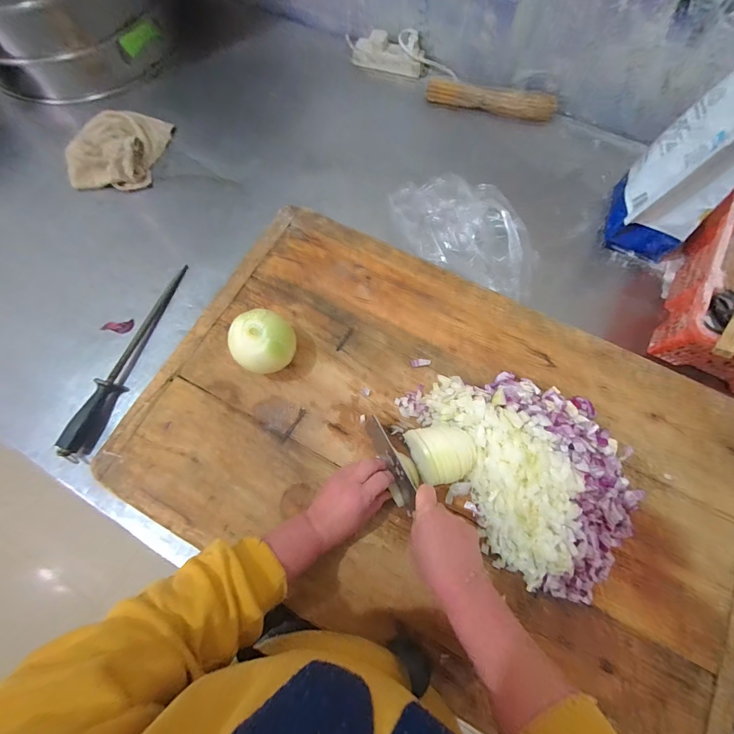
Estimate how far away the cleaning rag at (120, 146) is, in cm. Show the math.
Opposite edges: (65, 150), (166, 149)
True size ≈ 22.2 cm
Size in the image = √((166 − 65)² + (150 − 149)²) = 101 px
Focal length ≈ 340 px
Distance from the camera = focal length × true size / size in the image = 340 × 22.2 / 101 = 74.7 cm
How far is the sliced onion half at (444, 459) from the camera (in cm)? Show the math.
Opposite edges: (410, 455), (477, 455)
True size ≈ 9.7 cm
Size in the image = 477 − 410 = 67 px
Distance from the camera = focal length × true size / size in the image = 340 × 9.7 / 67 = 49.2 cm
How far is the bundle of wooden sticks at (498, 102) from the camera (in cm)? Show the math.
Opposite edges: (425, 90), (556, 110)
True size ≈ 31.4 cm
Size in the image = √((556 − 425)² + (110 − 90)²) = 133 px
Distance from the camera = focal length × true size / size in the image = 340 × 31.4 / 133 = 80.3 cm
